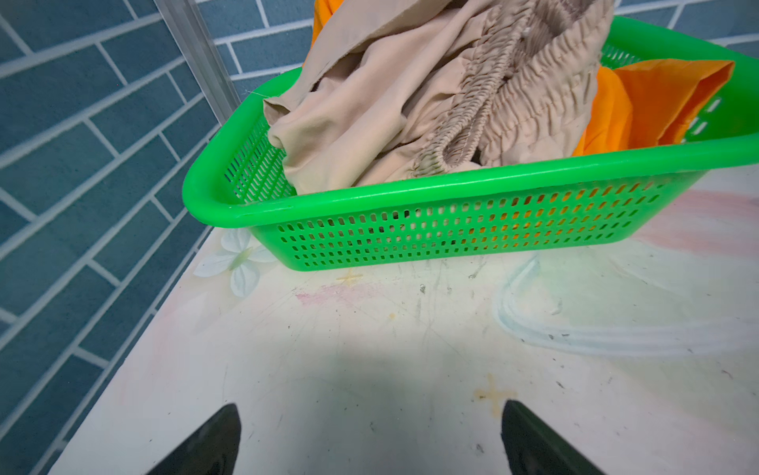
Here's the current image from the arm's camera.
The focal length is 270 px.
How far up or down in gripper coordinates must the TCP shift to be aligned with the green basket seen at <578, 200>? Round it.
0.04m up

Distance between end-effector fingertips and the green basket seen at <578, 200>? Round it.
approximately 0.18m

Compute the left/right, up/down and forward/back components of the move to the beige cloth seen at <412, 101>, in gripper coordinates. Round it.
0.04m right; 0.10m up; 0.18m forward

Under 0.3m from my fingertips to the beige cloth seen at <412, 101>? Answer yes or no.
yes

